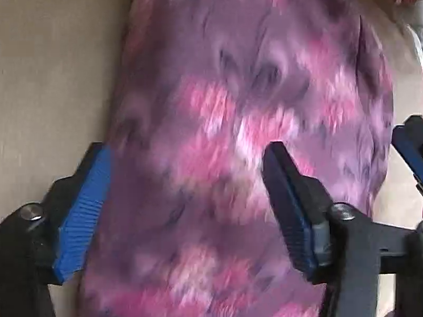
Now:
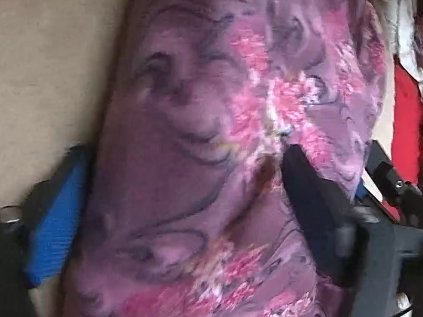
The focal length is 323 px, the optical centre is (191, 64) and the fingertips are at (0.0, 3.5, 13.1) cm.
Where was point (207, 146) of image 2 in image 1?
[163, 184]
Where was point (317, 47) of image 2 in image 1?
[300, 80]
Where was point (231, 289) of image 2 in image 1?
[224, 296]
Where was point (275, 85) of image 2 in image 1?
[246, 123]
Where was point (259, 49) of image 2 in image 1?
[218, 99]
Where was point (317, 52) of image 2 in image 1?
[300, 85]
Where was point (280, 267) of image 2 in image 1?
[278, 280]
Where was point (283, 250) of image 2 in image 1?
[274, 264]
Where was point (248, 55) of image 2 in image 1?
[204, 107]
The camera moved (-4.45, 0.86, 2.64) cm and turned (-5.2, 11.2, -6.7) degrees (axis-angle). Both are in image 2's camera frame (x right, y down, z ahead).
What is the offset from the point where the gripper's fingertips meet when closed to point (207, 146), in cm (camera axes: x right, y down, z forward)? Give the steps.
Match in image 1: (163, 184)
Lens distortion: small
Without the rotation = (163, 184) rotated by (5.2, -11.2, 6.7) degrees = (87, 148)
Shift in x = 87 - 207 = -120 px
Pixels from centre = 87 - 191 = -104 px
Depth = (focal length * move right - pixels from centre * move ahead) / shift = (323 * (-4.45) - (-104) * 2.64) / (-120) = (-1437.35 - (-274.56)) / (-120) = -1162.79 / (-120) = 9.7 cm
Right of the camera = (x - centre x) * depth / focal length = (207 - 191) * 9.7 / 323 = 0.5 cm
Down from the camera = (y - centre y) * depth / focal length = (146 - 64) * 9.7 / 323 = 2.5 cm
Offset = (right, down, depth) - fingertips = (0.5, 2.5, 9.7) - (0.0, 3.5, 13.1) = (0.5, -1.0, -3.4) cm
Between the fingers? no
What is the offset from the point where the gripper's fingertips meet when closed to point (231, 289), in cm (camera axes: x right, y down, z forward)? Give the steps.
Match in image 1: (224, 296)
Lens distortion: too large to triangulate
Depth by eye ~ 11.4 cm
Right of the camera ~ 1.8 cm
Down from the camera ~ 9.8 cm
Offset = (right, down, depth) - fingertips = (1.8, 9.8, 11.4) - (0.0, 3.5, 13.1) = (1.8, 6.3, -1.7) cm
Between the fingers? no
